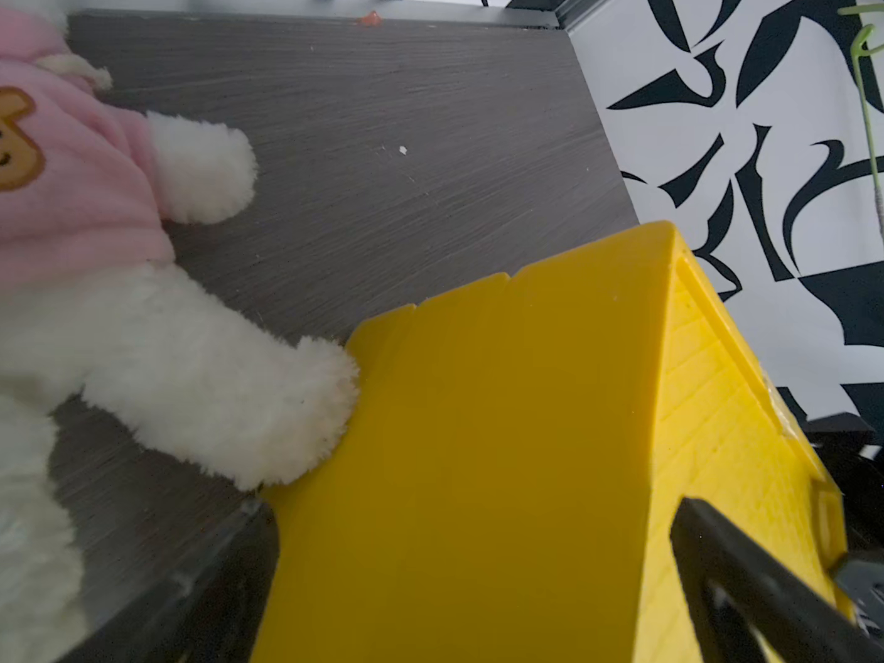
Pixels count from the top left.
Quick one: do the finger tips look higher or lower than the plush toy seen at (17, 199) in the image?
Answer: lower
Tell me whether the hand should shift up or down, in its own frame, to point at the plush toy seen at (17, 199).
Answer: up
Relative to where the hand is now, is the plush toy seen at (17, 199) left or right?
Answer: left
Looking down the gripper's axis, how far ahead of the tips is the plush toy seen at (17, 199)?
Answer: roughly 73 mm
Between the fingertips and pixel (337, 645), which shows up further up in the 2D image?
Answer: the fingertips
